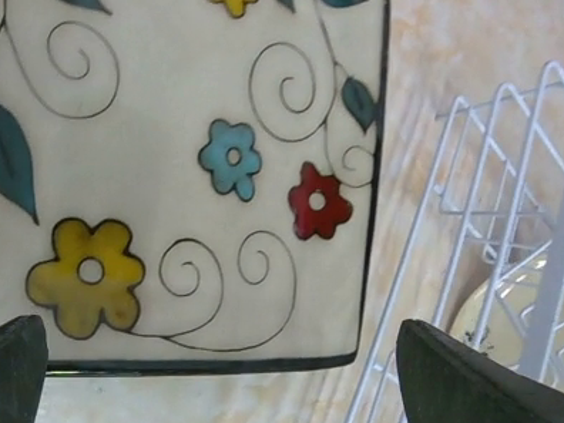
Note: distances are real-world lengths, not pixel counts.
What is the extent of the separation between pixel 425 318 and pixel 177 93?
0.233 meters

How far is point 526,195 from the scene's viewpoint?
501mm

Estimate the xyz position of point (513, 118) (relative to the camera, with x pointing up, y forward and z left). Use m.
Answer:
(0.068, 0.487, -0.172)

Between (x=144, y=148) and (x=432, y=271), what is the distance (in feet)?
0.765

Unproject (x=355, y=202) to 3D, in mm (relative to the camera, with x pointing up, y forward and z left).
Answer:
(4, 325, -37)

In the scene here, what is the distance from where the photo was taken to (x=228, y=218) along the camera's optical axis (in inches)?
10.81

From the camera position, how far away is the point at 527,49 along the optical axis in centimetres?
50.4

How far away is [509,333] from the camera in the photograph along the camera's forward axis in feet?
1.415

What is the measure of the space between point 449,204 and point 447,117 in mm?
57

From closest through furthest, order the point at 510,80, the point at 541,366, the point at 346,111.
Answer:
1. the point at 541,366
2. the point at 346,111
3. the point at 510,80

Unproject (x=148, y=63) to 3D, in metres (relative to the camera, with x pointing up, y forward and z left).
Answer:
(0.059, 0.247, 0.054)

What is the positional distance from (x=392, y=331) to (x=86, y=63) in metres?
0.244

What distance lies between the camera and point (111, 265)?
0.231 meters

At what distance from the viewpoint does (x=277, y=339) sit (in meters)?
0.289

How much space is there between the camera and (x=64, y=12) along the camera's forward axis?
0.219m

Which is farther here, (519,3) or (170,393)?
(519,3)

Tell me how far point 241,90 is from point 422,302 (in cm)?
19.6

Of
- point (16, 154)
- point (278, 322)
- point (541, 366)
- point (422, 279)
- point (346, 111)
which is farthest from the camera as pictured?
point (422, 279)

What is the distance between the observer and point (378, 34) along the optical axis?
1.111 ft

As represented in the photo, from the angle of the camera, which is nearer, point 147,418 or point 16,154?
point 16,154

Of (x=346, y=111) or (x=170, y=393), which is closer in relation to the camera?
(x=170, y=393)

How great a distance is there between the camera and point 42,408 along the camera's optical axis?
22.1cm

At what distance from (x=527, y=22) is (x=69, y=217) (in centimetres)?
41.5
